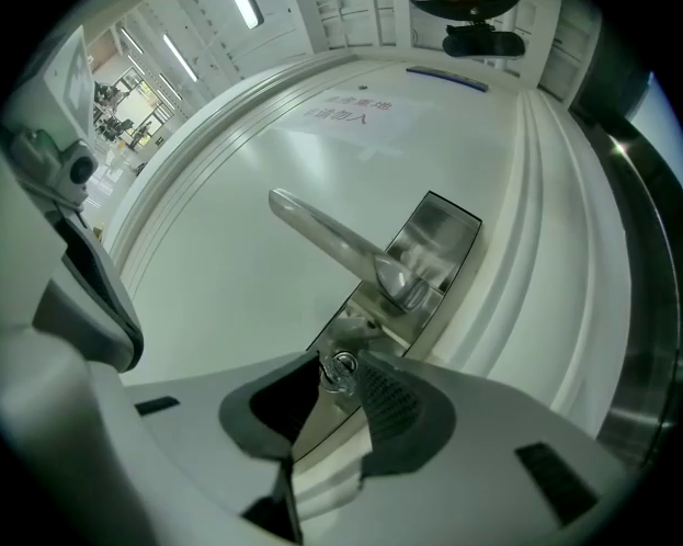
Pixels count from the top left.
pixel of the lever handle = [328, 238]
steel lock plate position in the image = [433, 248]
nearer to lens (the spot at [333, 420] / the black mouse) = not in view
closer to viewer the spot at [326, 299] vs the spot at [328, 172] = spot at [326, 299]
